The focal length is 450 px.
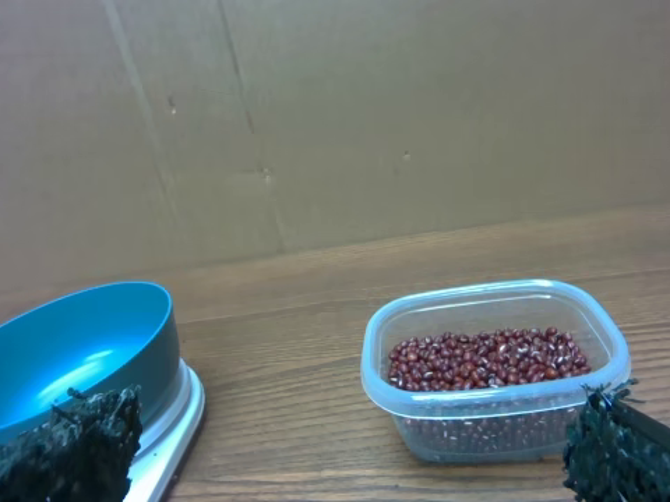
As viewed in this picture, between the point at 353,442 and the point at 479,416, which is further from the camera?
the point at 353,442

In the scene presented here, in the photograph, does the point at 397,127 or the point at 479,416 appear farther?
the point at 397,127

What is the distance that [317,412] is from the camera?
1.181 ft

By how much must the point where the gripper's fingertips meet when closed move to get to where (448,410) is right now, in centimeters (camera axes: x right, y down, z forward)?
(5.7, 5.4, 15.2)

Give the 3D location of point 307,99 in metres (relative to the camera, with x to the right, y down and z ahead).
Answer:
(-0.034, -0.191, 0.574)

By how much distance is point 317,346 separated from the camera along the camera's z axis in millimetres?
438

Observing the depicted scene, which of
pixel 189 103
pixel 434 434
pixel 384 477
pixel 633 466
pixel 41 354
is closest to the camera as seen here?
pixel 633 466

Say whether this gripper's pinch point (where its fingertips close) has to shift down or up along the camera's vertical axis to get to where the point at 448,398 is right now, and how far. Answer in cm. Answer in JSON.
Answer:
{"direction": "down", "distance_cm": 4.7}

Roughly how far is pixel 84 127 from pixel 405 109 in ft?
1.41

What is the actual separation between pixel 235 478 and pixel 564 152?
0.52 metres

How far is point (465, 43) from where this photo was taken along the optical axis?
524 mm

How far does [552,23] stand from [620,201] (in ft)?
0.82

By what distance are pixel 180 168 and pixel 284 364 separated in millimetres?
344

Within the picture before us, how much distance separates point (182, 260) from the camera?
2.275 feet

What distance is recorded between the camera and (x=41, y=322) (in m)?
0.39

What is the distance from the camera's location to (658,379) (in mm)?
310

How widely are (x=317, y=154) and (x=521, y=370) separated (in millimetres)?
405

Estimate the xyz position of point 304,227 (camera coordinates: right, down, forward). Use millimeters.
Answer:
(-42, -33, 649)

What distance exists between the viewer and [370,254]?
0.60 m

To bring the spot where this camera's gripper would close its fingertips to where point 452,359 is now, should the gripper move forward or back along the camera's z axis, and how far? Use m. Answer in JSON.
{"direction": "forward", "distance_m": 0.210}

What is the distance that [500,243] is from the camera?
1.808 ft

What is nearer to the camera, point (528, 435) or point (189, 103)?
point (528, 435)

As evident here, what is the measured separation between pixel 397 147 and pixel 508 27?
0.19m

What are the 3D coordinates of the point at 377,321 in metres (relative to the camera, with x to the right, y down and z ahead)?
(0.031, 0.051, 0.325)

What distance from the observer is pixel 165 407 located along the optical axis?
1.119 ft

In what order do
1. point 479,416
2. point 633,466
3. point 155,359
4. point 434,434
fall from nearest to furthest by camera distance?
point 633,466 < point 479,416 < point 434,434 < point 155,359

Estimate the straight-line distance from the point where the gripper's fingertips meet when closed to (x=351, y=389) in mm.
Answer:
289
